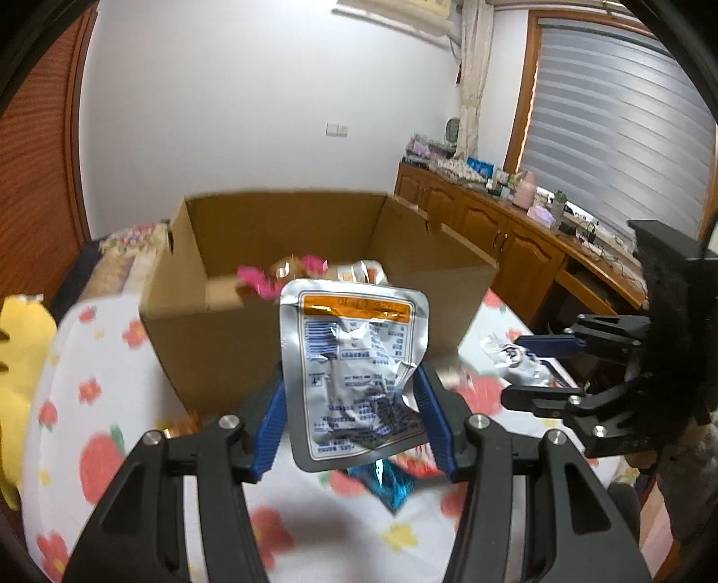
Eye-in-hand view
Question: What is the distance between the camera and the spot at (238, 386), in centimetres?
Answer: 19.2 cm.

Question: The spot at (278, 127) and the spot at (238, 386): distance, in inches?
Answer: 75.4 in.

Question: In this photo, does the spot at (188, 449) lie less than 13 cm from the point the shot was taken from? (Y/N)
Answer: Y.

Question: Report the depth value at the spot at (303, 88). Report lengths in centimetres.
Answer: 145.8 cm.

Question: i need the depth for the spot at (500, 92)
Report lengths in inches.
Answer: 55.4 in.

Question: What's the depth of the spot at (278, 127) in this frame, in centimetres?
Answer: 158.1 cm.

